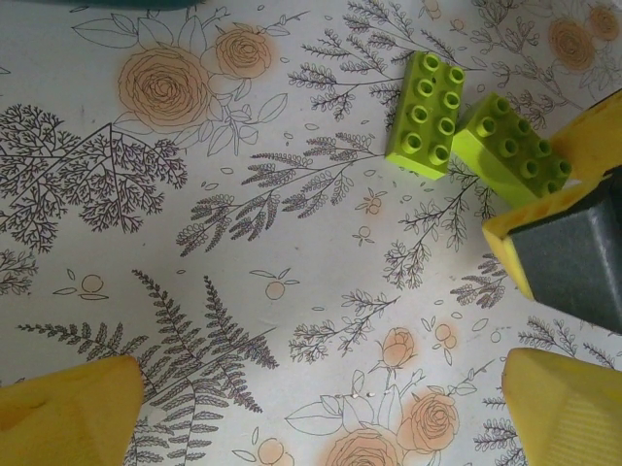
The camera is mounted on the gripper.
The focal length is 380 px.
Measured at the fingertips, my distance to the lime green brick seen at [426, 116] is 14.6 cm.
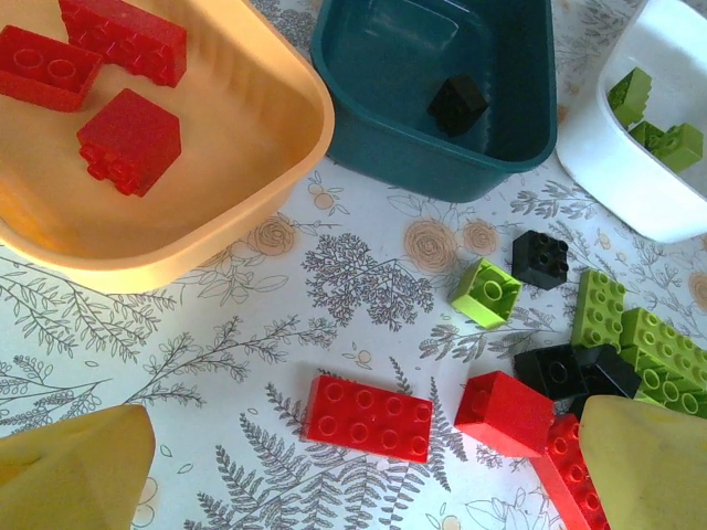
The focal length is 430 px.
Measured at the fingertips, my distance to the teal bin seen at [383, 54] is 32.5 cm.
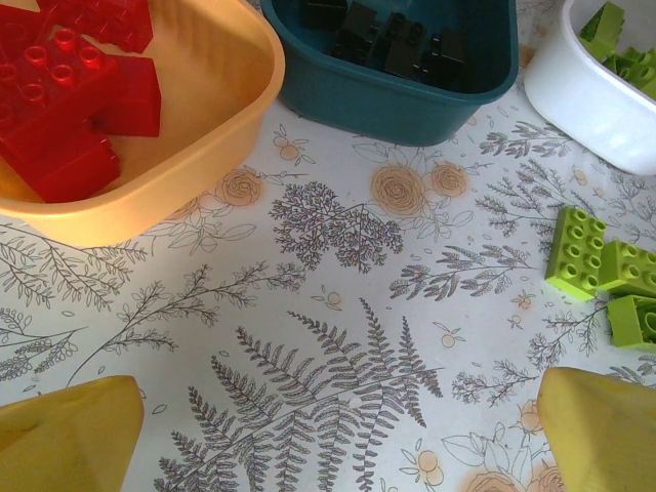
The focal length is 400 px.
Measured at the fingertips, my distance to the shallow dark teal plastic bin seen at [342, 94] is 19.3 cm.
